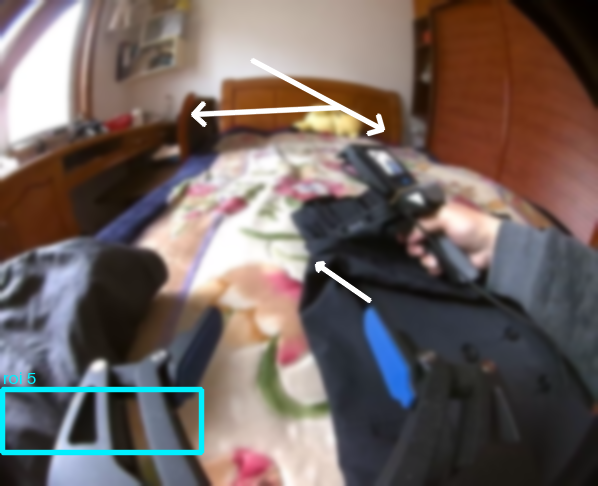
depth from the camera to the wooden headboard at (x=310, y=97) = 58.6 inches
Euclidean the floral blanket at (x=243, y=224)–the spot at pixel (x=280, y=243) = 3.8 inches
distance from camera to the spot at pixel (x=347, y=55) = 53.3 inches
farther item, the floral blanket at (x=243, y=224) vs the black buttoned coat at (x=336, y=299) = the floral blanket
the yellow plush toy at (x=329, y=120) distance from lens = 53.7 inches
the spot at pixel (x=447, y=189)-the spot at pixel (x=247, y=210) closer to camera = the spot at pixel (x=247, y=210)
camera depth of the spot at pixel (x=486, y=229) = 7.9 inches
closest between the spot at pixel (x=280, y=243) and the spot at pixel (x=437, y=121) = the spot at pixel (x=280, y=243)
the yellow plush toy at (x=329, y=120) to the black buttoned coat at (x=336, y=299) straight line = 58.2 inches
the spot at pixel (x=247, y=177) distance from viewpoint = 28.9 inches
